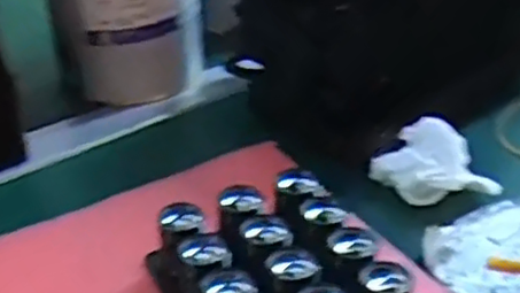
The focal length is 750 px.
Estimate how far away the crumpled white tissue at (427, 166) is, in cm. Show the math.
Opposite edges: (370, 179), (493, 179)
Real size ≈ 7.0 cm
Size in pixels = 493 - 370 = 123 px
Depth = focal length * real size / size in pixels = 750 * 7.0 / 123 = 42.7 cm
